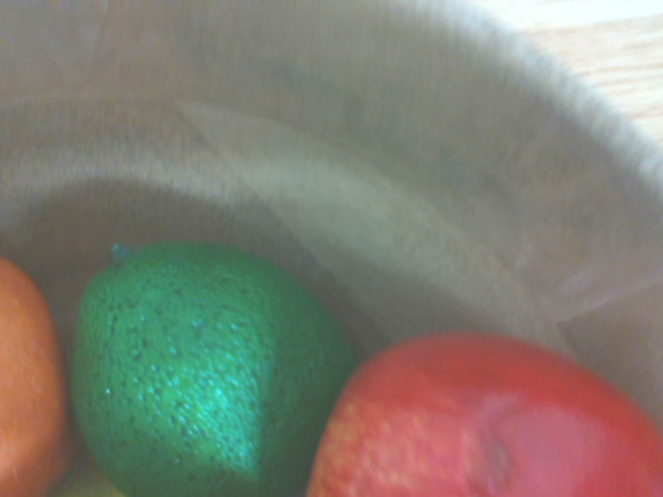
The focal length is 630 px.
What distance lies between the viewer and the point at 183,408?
0.138m

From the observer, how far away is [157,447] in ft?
0.455

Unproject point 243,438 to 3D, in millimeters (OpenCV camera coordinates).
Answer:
(-20, 43, 139)

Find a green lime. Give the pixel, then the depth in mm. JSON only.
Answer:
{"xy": [206, 372], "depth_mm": 140}

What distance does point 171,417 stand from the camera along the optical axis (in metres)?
0.138

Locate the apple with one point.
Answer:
[487,425]

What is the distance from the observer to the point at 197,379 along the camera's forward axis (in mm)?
139

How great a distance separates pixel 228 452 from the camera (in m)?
0.138

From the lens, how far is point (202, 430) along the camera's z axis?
138mm

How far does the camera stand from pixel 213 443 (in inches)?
5.43

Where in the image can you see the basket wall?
(363,155)

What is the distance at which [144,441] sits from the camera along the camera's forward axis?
5.49 inches
